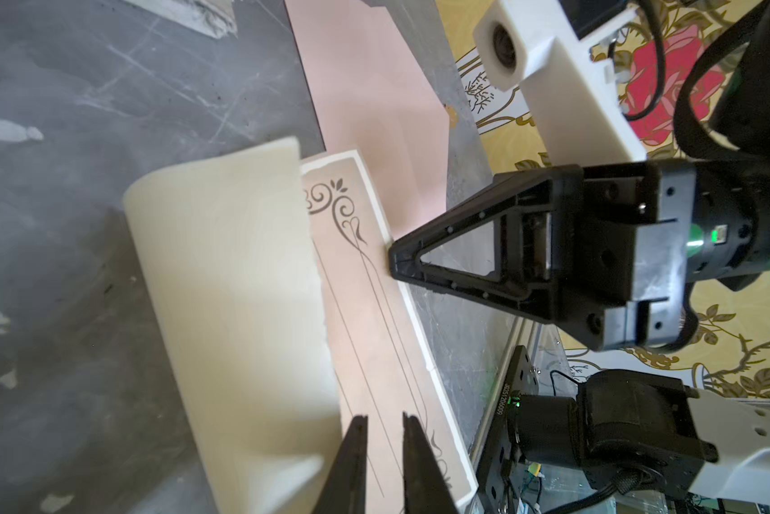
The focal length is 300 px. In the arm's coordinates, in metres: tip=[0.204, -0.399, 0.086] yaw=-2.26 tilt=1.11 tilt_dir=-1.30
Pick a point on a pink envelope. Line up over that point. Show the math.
Pink envelope: at (379, 109)
Where the gripper would land: (258, 416)
Gap right in the image ≈ 0.079 m
Gap up in the image ≈ 0.230 m
Image right, in the arm's axes = (cos(yaw), sin(yaw)) = (cos(-2.26), sin(-2.26)) = (-0.636, -0.772)
Image up, in the arm's axes = (-sin(yaw), cos(yaw)) = (0.772, -0.636)
Move = gap right × image right + gap up × image up = 0.079 × (-0.636, -0.772) + 0.230 × (0.772, -0.636) = (0.127, -0.207) m
New position = tip + move = (0.204, -0.399) + (0.127, -0.207) = (0.331, -0.606) m
Distance to move = √(0.127² + (-0.207)²) = 0.243 m
Lined up before the move (within 0.02 m)? 0.243 ≥ 0.02, so no
